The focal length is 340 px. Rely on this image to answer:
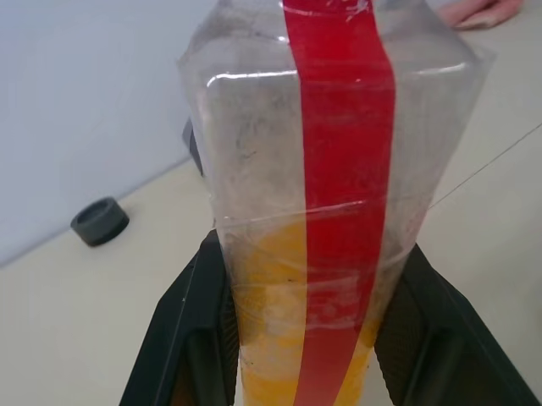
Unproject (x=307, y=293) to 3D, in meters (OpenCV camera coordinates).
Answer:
(0.007, 0.016, 0.063)

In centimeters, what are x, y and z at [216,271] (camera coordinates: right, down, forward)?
(-1.1, 1.3, 6.6)

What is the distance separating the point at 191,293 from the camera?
6.2cm

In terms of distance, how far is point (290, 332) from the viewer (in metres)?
0.07

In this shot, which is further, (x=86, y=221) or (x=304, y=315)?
(x=86, y=221)

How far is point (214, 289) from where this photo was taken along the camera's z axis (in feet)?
0.20

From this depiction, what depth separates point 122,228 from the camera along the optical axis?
442mm

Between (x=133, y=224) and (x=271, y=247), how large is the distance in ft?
1.43

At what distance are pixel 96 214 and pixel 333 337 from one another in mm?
458

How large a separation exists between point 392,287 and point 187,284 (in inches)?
1.60

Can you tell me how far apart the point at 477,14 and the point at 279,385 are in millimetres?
715

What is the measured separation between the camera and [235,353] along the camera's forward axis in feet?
0.23

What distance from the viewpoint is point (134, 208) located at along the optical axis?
488 mm

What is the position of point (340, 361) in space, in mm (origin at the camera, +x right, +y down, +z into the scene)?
(15, 34, 72)

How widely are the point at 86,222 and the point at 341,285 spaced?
435mm

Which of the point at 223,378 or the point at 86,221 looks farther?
the point at 86,221

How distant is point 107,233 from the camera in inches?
16.67

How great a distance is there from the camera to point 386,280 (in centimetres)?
6.5

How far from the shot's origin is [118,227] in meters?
0.43

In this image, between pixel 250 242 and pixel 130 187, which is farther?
pixel 130 187

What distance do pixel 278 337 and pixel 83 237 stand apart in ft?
1.43
